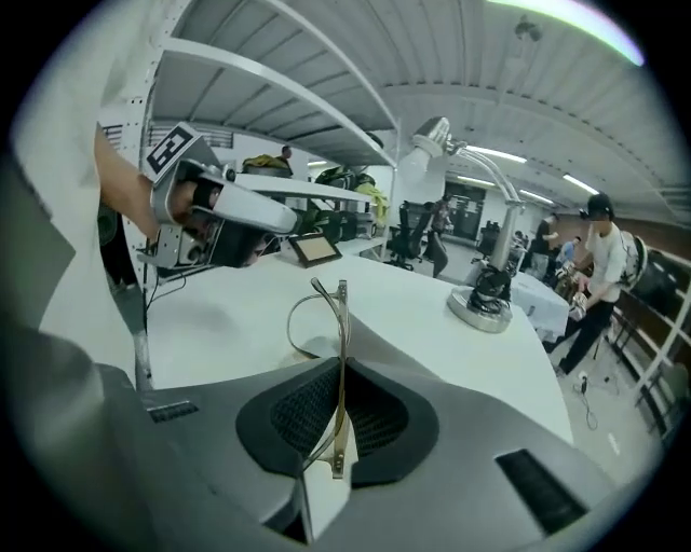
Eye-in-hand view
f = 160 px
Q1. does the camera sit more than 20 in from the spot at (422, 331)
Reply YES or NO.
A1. NO

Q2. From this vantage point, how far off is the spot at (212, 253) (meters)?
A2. 0.160

